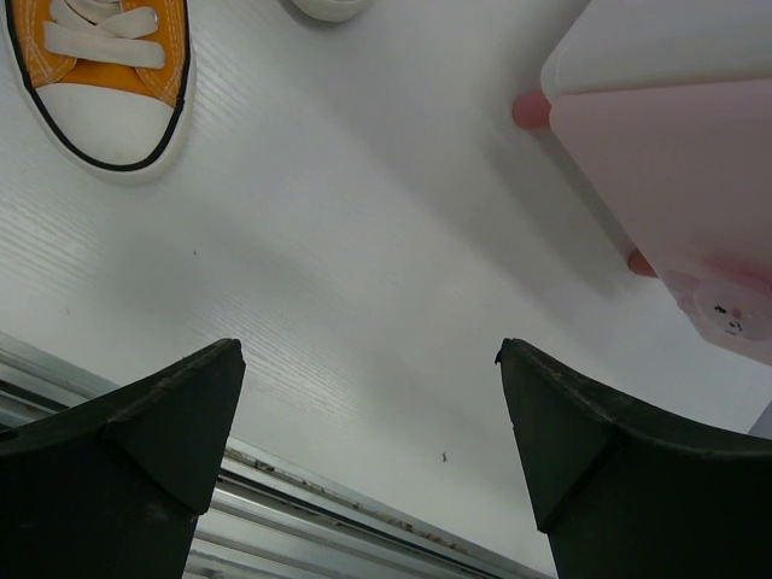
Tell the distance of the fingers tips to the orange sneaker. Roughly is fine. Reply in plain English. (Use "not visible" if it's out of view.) The distance from the fingertips to the orange sneaker is 208 millimetres.
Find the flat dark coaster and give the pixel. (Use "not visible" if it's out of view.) not visible
